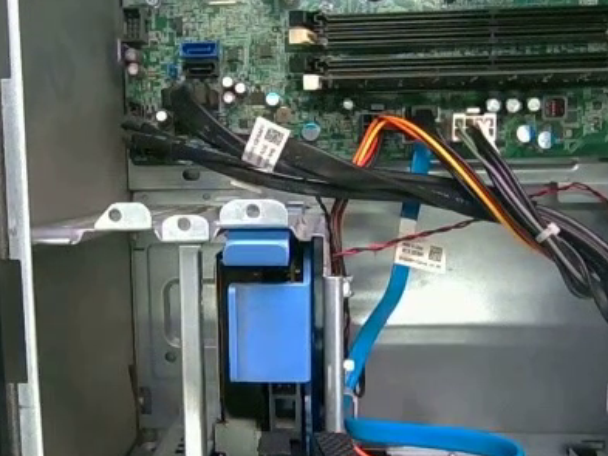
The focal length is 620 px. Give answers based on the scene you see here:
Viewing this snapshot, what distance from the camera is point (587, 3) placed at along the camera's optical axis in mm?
285

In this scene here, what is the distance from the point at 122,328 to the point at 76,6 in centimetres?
15.0

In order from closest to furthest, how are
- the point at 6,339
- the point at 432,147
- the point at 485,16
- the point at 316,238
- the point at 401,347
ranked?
1. the point at 6,339
2. the point at 316,238
3. the point at 432,147
4. the point at 485,16
5. the point at 401,347

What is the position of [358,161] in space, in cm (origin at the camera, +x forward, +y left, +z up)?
(25.9, -2.2, 2.8)

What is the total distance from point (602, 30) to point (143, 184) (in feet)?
0.74

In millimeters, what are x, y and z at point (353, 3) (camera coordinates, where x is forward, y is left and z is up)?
(288, -23, 105)

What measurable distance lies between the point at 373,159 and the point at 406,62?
4.6 centimetres

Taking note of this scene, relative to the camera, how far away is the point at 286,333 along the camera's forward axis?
160 mm

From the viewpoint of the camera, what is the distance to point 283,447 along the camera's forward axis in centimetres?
15.5

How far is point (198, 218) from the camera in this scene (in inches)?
6.20

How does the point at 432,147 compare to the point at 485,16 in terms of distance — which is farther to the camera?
the point at 485,16

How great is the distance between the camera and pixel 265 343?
160 mm

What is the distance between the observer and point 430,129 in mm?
280

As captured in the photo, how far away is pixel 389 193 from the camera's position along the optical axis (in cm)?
24.5

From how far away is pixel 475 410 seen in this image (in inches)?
12.83

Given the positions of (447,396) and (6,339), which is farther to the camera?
(447,396)

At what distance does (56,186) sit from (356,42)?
14.9 cm
